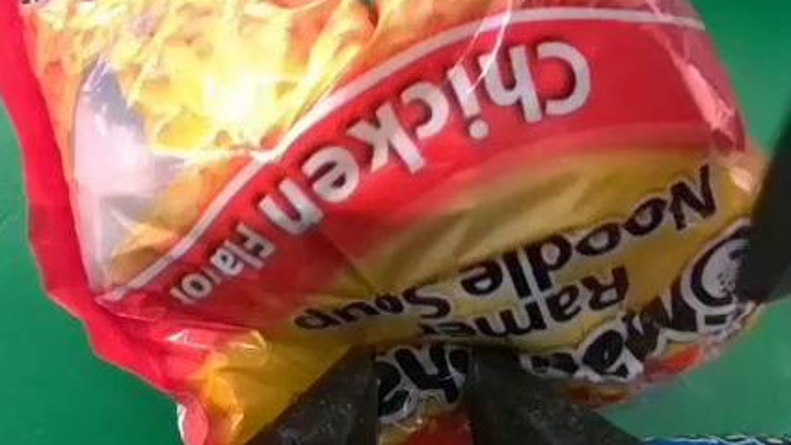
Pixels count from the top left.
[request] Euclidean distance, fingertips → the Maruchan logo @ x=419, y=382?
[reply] 1.1 centimeters
